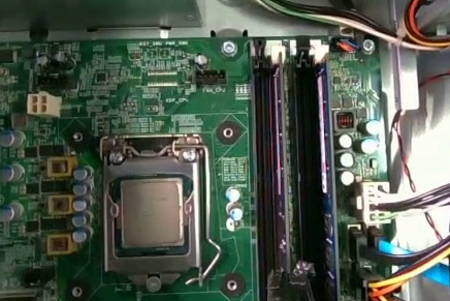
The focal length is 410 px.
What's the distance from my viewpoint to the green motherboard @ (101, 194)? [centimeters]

Estimated at 20.1 cm.

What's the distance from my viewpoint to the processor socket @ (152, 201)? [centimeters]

Estimated at 19.8 cm.

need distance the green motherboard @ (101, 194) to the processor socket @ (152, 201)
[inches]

Approximately 1.0 in.

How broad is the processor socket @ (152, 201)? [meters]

I'd put it at 0.030 m.

